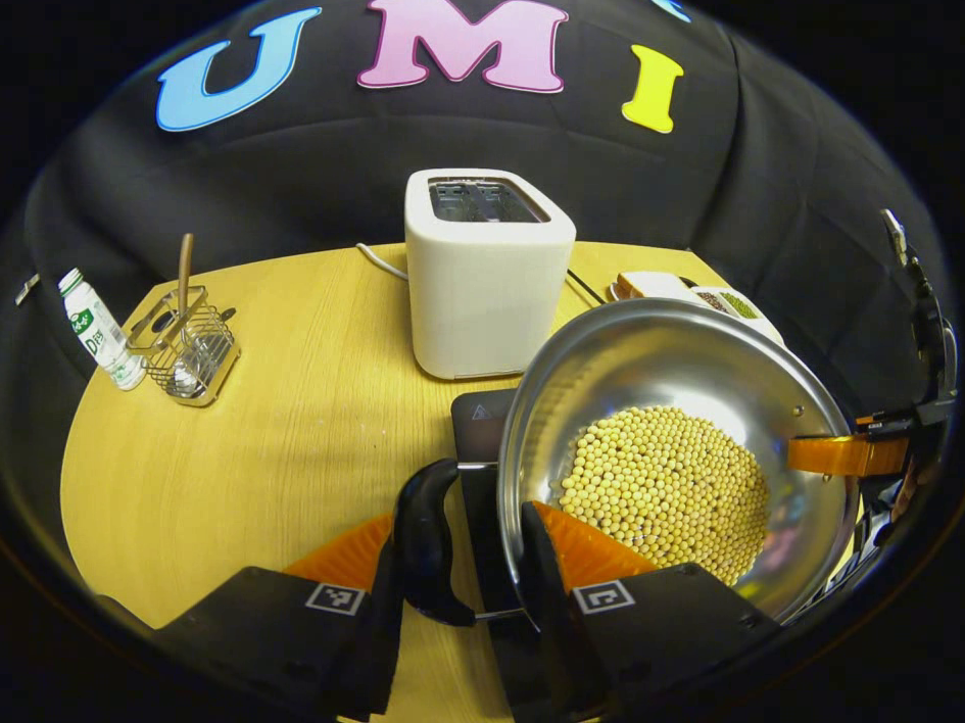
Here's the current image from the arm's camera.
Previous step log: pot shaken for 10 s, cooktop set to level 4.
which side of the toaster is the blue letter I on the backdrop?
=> the I is yellow, and it's to the right
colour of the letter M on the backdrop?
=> pink
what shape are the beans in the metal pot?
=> They're small and round.
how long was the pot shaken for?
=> The pot was shaken for 10 s.
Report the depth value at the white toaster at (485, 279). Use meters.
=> 0.22
